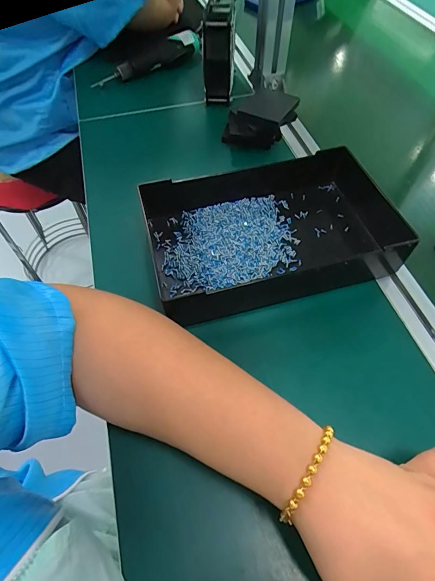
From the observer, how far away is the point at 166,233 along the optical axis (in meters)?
0.413

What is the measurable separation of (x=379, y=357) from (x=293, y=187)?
0.780 feet

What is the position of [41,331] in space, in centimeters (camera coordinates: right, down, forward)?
(-11.9, 2.8, 23.8)

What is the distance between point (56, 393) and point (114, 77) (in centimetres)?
58.9

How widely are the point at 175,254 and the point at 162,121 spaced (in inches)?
15.71

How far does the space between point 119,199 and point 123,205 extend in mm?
34

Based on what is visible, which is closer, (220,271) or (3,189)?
(220,271)

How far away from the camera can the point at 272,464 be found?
8.41 inches

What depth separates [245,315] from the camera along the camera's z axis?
360 mm

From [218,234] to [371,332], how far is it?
195 millimetres

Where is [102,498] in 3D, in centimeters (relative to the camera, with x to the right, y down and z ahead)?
(-13.4, 24.2, 40.8)

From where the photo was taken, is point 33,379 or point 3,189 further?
point 3,189

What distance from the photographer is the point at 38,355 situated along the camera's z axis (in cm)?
23.1

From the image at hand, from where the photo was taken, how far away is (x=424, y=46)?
76.1cm

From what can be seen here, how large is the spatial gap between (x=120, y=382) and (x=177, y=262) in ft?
0.575

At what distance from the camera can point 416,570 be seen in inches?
7.27

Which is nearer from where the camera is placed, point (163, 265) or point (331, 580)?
point (331, 580)

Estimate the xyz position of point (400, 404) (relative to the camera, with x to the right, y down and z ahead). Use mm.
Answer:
(162, 100, 310)

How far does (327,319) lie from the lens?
1.173 feet

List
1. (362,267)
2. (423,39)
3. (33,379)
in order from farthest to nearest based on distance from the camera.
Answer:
(423,39) > (362,267) > (33,379)

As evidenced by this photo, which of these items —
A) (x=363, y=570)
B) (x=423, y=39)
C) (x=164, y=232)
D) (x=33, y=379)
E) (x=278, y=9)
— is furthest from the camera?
(x=423, y=39)

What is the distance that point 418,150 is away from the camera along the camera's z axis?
2.788ft

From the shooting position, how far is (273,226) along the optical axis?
1.373 feet
